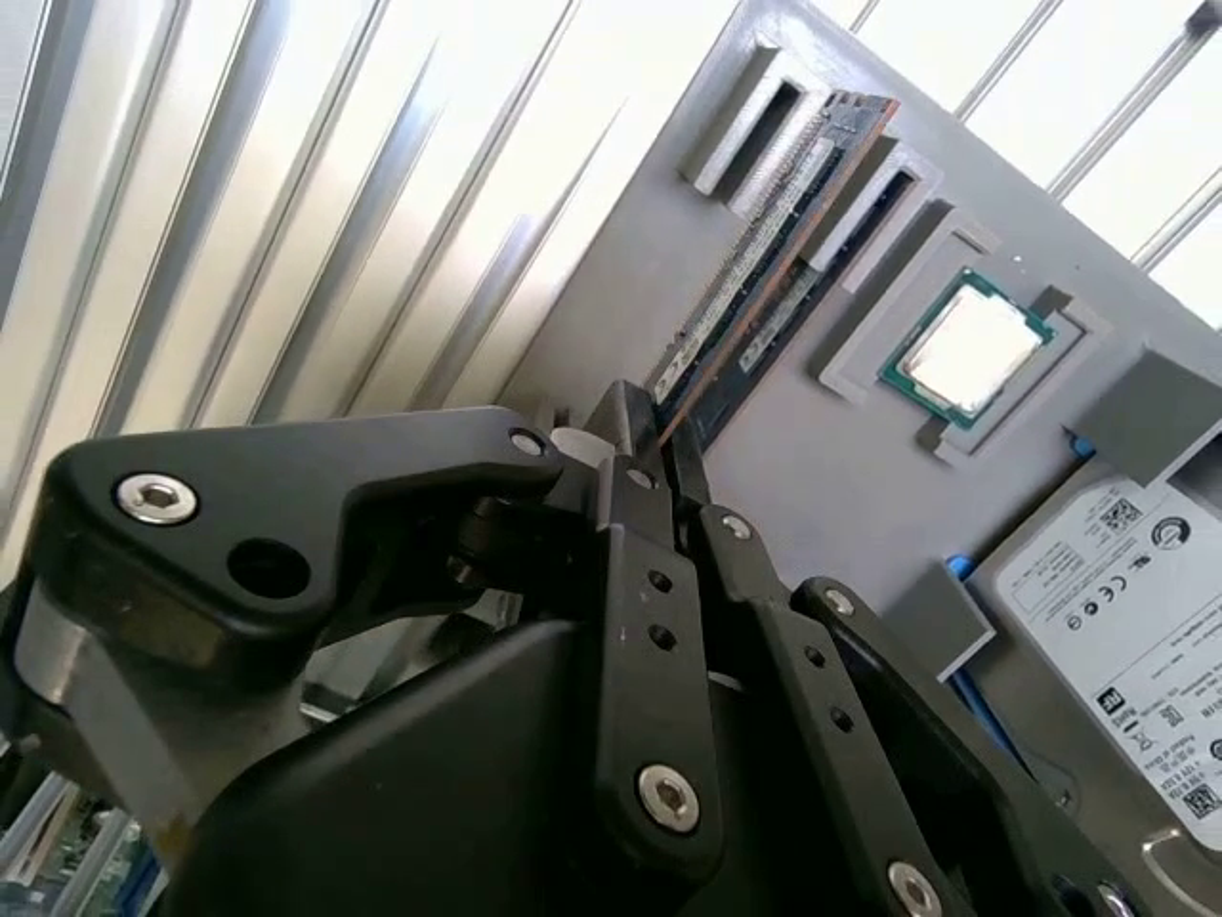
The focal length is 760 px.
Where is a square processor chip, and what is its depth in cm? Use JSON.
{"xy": [969, 344], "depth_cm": 21.5}
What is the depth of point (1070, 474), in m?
0.25
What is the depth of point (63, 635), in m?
0.07
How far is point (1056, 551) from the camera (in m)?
0.24
